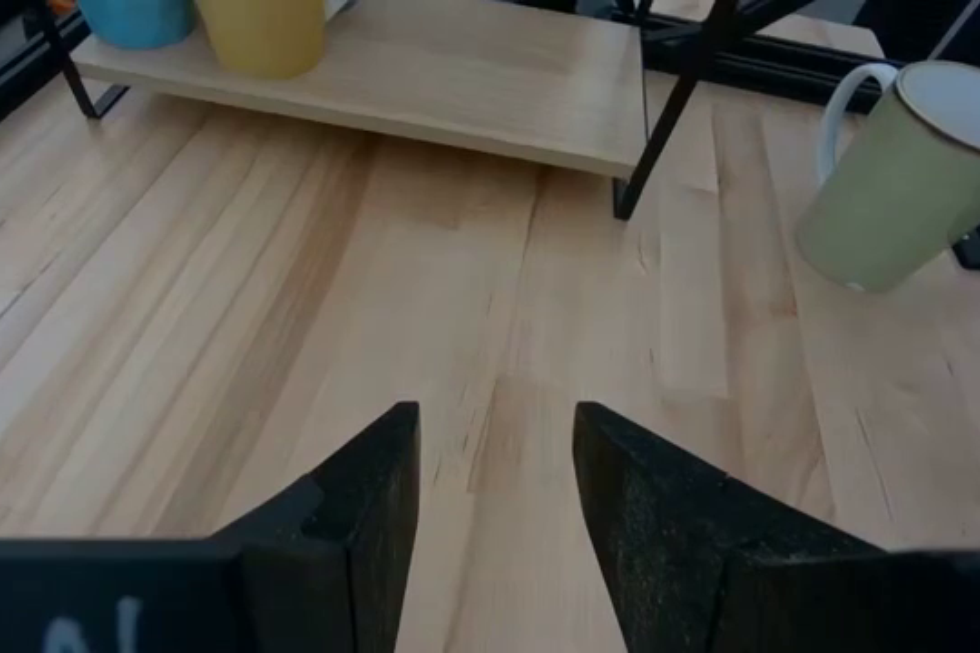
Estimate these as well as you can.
move needed by the fingertips to reach the cream mug, gripper frame
I need it in millimeters. That's 260 mm to the right, 28 mm up and 245 mm forward.
